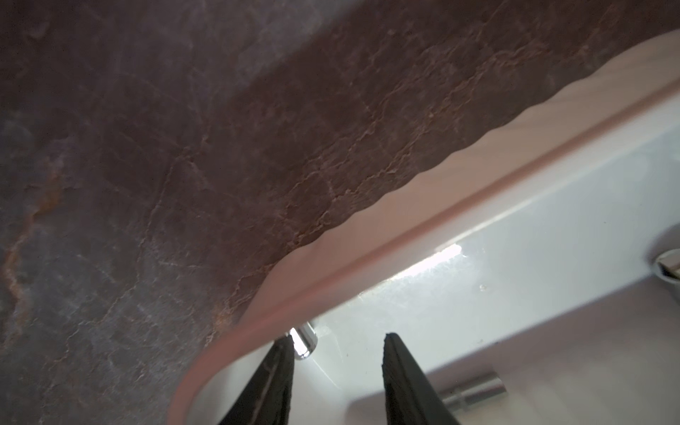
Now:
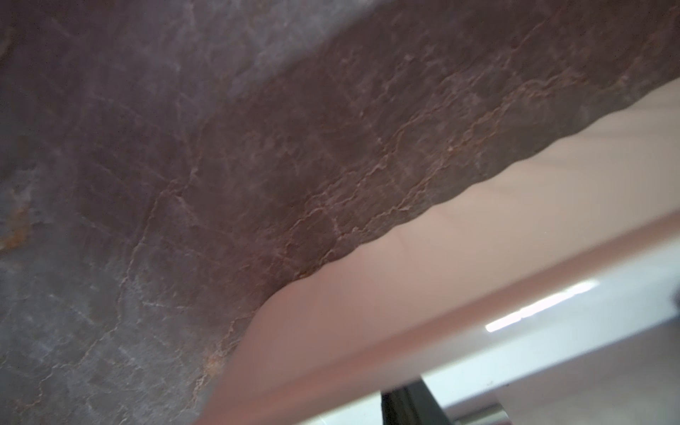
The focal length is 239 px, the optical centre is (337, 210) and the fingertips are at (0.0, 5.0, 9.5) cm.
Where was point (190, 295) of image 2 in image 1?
[201, 254]
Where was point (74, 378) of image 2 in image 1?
[97, 334]
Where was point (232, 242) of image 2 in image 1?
[238, 204]
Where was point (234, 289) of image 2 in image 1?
[240, 249]
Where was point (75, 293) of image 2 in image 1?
[100, 253]
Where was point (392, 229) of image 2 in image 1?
[382, 196]
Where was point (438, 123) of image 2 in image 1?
[419, 92]
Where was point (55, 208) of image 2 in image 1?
[84, 174]
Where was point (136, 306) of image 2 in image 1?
[153, 265]
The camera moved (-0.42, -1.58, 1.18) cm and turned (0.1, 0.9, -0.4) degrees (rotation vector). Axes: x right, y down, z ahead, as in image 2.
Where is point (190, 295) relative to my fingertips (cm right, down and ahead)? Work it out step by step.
Match in image 1: (201, 254)
Lens distortion: small
Corrected for the turn = (201, 254) rotated by (-0.1, -0.9, 0.4) degrees = (196, 254)
Parallax in y = 254 − 295 = -41 px
Pixels from centre = 254 − 210 = 44 px
Depth = (focal length × move down − pixels from centre × move ahead) ÷ parallax = (239 × (-1.58) − 44 × 1.18) ÷ (-41) = (-377.62 − 51.92) ÷ (-41) = -429.54 ÷ (-41) = 10.5 cm
Right of the camera ≈ -6.5 cm
Down from the camera ≈ 3.5 cm
Offset = (right, down, depth) − fingertips = (-6.5, 3.5, 10.5) − (0.0, 5.0, 9.5) = (-6.5, -1.5, 1.0) cm
Between the fingers? no
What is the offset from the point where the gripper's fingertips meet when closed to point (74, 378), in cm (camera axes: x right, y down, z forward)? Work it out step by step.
Match in image 1: (97, 334)
Lens distortion: small
Corrected for the turn = (97, 334) rotated by (-0.1, -0.9, 0.4) degrees = (88, 335)
Parallax in y = 335 − 378 = -43 px
Pixels from centre = 335 − 210 = 125 px
Depth = (focal length × move down − pixels from centre × move ahead) ÷ parallax = (239 × (-1.58) − 125 × 1.18) ÷ (-43) = (-377.62 − 147.5) ÷ (-43) = -525.12 ÷ (-43) = 12.2 cm
Right of the camera ≈ -13.5 cm
Down from the camera ≈ 8.1 cm
Offset = (right, down, depth) − fingertips = (-13.5, 8.1, 12.2) − (0.0, 5.0, 9.5) = (-13.5, 3.1, 2.7) cm
Between the fingers? no
